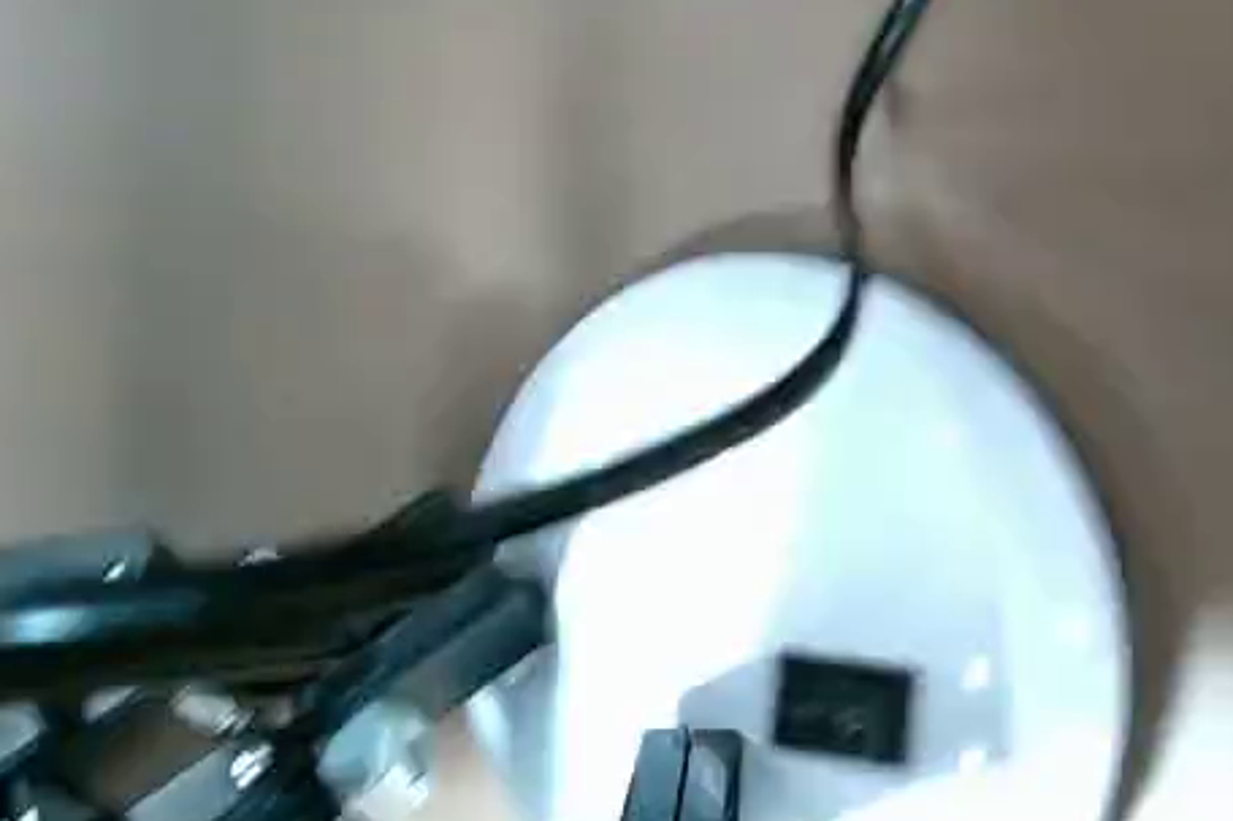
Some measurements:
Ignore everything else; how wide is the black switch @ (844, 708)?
23 mm.
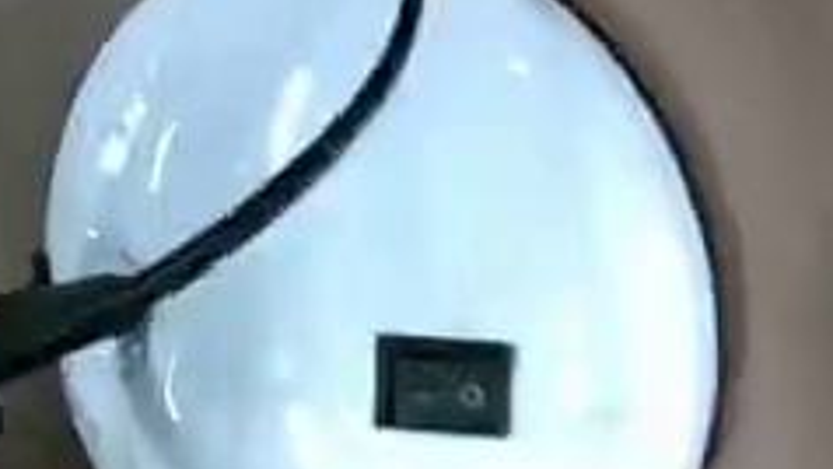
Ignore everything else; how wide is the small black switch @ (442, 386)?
16 mm.
